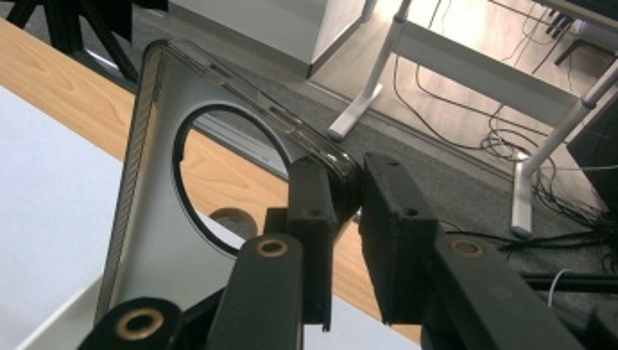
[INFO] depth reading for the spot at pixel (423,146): 1.60 m
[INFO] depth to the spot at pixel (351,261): 0.37 m
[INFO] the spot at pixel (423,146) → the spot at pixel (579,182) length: 0.73 m
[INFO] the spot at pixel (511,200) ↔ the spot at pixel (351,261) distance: 1.33 m
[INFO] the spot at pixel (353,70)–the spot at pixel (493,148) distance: 0.74 m
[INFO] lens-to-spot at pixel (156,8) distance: 1.80 m
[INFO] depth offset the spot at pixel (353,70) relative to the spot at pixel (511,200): 0.43 m
